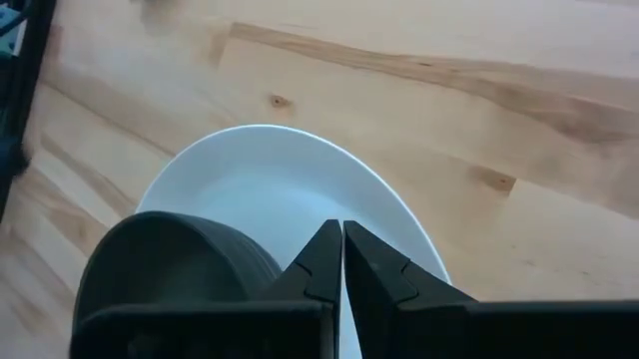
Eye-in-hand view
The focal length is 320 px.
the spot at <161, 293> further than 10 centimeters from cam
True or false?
True

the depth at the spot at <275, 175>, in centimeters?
21.3 centimeters

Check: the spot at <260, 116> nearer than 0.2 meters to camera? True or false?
False

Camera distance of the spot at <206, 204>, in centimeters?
25.1 centimeters

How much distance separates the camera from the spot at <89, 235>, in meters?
0.332 meters

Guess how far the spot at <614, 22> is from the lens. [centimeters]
14.6 centimeters

